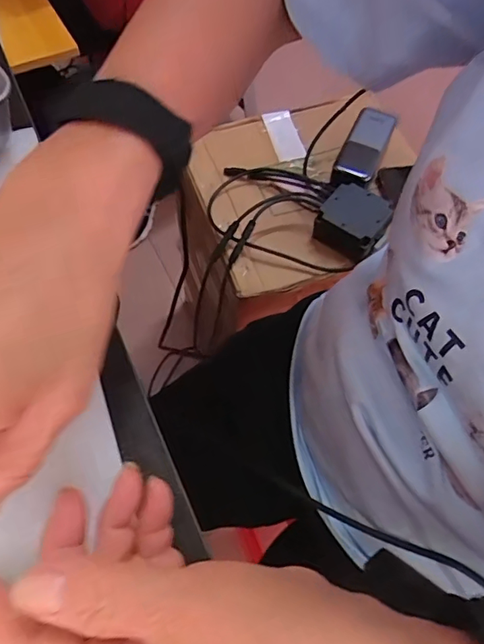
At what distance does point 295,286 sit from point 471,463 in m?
0.377

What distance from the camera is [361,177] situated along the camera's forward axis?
2.221 feet

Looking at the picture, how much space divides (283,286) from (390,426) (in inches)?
13.29

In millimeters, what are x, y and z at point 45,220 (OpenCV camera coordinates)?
(-72, -37, 182)

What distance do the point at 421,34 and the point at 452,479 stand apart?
10.07 inches

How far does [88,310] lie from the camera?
0.185m

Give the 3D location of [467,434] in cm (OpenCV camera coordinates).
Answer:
(12.8, 6.4, 28.2)

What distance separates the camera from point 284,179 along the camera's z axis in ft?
2.277

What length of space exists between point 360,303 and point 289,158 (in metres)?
0.443

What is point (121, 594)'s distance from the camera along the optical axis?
163 millimetres

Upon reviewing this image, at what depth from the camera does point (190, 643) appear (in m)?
0.154

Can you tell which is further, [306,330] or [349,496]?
[306,330]

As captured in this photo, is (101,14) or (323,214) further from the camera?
(101,14)

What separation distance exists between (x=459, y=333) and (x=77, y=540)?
209 millimetres

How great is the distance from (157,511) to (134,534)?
0.013m

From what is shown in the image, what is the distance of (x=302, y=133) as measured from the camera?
0.797 metres

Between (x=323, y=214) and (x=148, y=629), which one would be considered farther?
(x=323, y=214)

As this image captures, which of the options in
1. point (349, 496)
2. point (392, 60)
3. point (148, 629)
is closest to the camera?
point (148, 629)

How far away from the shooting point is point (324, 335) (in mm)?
400

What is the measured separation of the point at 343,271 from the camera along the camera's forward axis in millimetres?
642

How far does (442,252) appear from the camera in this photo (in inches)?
10.24

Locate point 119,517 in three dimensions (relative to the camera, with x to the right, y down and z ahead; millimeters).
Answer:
(-53, 84, 213)

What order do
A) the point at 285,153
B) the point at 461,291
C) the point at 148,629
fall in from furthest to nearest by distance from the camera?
the point at 285,153, the point at 461,291, the point at 148,629
